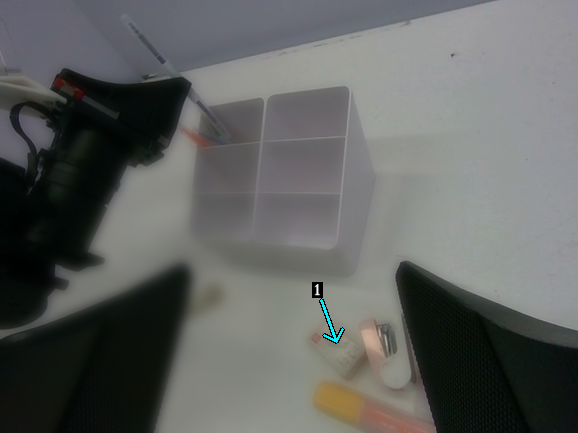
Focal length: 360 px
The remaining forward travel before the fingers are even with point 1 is 4.6 centimetres.
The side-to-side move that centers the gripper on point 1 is 3.9 centimetres right.
